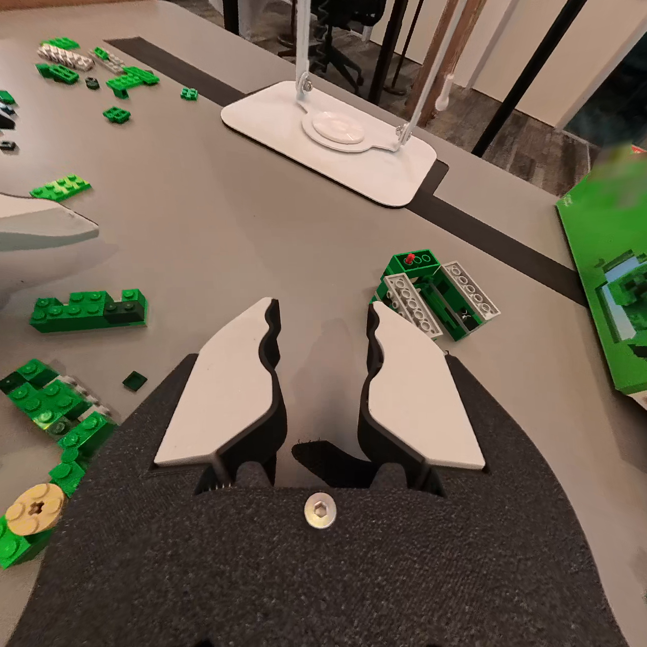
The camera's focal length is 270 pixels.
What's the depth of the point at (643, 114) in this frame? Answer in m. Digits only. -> 2.411
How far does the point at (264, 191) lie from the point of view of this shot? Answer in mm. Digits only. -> 245
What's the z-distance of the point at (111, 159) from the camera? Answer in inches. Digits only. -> 8.9
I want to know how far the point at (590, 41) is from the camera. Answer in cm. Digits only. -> 221.1
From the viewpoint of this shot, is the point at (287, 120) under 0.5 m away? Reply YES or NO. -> YES
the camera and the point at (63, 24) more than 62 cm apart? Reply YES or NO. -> NO
